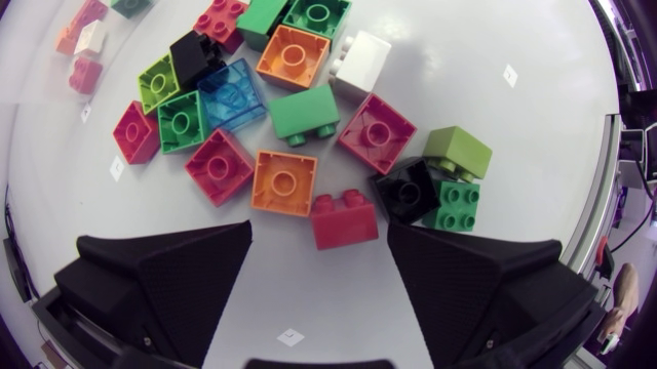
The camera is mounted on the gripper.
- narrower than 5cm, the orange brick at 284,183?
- Yes.
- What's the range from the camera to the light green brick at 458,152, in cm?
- Approx. 10.9cm.
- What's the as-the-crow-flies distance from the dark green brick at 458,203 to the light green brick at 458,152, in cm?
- Approx. 3.5cm.
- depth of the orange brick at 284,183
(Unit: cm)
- Approx. 12.4cm.
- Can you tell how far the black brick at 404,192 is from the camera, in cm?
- Approx. 12.6cm.
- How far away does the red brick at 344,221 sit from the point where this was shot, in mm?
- Approx. 111mm.
